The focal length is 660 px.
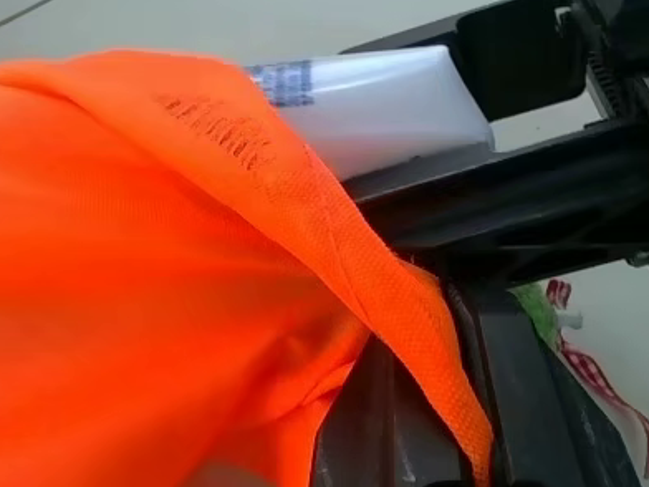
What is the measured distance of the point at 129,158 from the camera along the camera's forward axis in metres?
0.098

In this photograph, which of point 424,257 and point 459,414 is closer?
point 459,414

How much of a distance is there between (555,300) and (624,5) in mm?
105

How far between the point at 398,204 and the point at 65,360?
0.187ft

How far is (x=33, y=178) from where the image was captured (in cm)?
10.2

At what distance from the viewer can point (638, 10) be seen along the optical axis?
0.089 m

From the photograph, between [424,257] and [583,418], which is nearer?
[583,418]

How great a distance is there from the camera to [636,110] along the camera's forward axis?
0.320ft

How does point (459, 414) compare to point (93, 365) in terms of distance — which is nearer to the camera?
point (459, 414)

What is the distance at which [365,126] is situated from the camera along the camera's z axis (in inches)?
4.02

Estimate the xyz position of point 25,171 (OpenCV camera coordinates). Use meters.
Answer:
(-0.045, -0.011, 0.102)

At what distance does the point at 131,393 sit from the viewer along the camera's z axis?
0.103 m

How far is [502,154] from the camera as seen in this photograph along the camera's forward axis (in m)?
0.097

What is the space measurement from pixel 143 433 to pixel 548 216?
0.070 metres

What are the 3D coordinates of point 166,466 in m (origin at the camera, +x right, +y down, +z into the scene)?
(-0.025, 0.036, 0.106)

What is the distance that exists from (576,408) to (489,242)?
0.117ft

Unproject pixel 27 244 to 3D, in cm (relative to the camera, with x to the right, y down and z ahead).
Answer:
(-4.4, 0.0, 10.2)

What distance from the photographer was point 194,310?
0.332 feet

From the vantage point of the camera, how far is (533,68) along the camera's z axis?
0.419ft

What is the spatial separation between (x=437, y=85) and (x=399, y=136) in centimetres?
1.1

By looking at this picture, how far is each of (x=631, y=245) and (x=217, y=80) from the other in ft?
0.220
